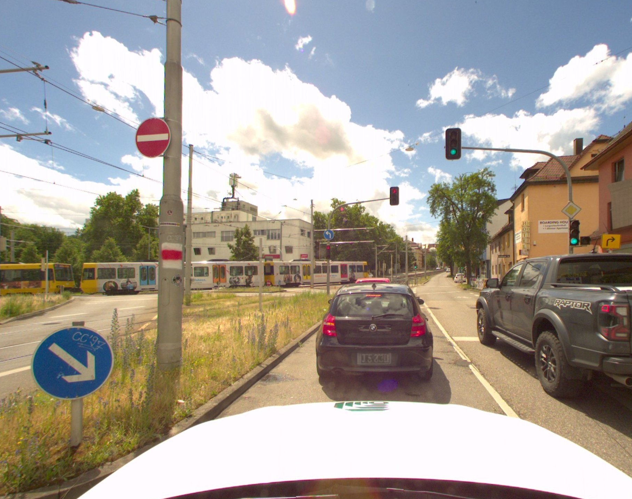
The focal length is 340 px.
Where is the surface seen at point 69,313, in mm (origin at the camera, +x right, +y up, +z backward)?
(-10782, -2865, -16190)

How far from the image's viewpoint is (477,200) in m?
34.0

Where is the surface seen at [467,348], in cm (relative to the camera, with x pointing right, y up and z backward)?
(314, -202, -650)

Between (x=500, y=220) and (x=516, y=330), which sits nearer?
(x=516, y=330)

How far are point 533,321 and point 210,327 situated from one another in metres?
8.15

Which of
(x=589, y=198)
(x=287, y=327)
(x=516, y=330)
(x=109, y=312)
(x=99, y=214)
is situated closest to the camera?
(x=516, y=330)

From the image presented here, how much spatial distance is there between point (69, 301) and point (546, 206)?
33.4m

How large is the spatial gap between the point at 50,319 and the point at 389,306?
1439 cm

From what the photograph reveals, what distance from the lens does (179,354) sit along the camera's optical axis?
17.2 ft

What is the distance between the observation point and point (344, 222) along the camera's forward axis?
2877 inches

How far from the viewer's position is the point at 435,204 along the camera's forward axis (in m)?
37.5

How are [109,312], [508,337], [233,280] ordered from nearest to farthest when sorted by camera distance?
[508,337]
[109,312]
[233,280]

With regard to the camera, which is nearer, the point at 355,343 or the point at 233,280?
the point at 355,343

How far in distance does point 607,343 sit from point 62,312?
19.9 m

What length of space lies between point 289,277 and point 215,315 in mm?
32756

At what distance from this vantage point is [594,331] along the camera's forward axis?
2.98 m

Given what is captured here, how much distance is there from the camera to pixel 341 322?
14.8 ft

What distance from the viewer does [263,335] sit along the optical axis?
6674 millimetres

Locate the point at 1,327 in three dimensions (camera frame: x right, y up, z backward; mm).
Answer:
(-10158, -2562, -12195)

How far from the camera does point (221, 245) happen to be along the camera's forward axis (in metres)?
77.1

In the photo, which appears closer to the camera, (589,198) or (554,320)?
(554,320)

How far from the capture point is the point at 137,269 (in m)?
38.2

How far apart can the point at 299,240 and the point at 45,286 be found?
4354 centimetres
